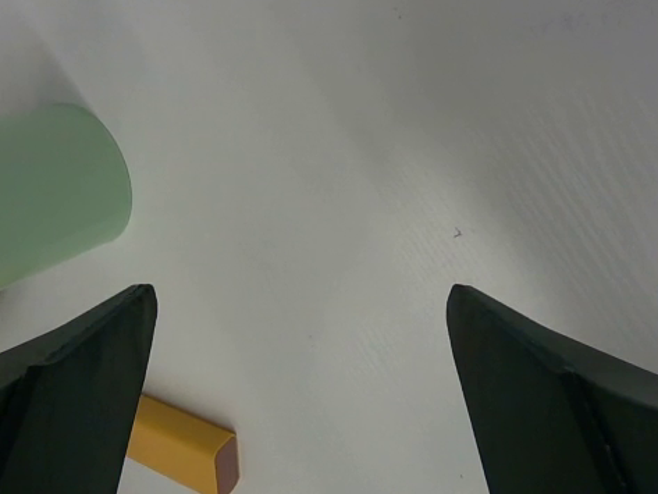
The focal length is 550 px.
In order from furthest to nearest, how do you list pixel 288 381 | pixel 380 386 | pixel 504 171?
pixel 288 381
pixel 380 386
pixel 504 171

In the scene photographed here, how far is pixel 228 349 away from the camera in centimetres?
37.9

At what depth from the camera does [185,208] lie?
349 millimetres

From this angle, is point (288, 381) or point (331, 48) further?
point (288, 381)

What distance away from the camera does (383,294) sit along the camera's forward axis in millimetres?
304

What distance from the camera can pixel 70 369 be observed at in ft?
0.311

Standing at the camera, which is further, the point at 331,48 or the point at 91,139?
the point at 91,139

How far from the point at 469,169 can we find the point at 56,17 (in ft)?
0.928

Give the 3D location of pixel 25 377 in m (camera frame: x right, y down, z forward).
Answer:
(-0.047, 0.020, 0.083)

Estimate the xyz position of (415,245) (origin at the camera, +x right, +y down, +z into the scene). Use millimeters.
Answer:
(44, -1, 284)

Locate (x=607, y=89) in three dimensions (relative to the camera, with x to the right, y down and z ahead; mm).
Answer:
(112, -63, 219)

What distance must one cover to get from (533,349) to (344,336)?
234 mm

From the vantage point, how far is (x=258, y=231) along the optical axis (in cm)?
32.9

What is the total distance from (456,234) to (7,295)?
0.429m

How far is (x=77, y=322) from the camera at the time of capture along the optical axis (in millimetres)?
112

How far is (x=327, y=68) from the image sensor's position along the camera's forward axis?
0.270 meters

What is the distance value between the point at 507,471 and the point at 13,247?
28.7 cm

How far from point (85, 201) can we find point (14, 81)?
0.424 ft

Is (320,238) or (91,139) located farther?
(91,139)

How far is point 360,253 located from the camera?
0.988 feet

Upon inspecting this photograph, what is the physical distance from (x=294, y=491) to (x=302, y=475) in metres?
0.021

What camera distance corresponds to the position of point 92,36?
33.4 cm

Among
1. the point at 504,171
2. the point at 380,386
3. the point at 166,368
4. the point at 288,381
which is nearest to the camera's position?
the point at 504,171
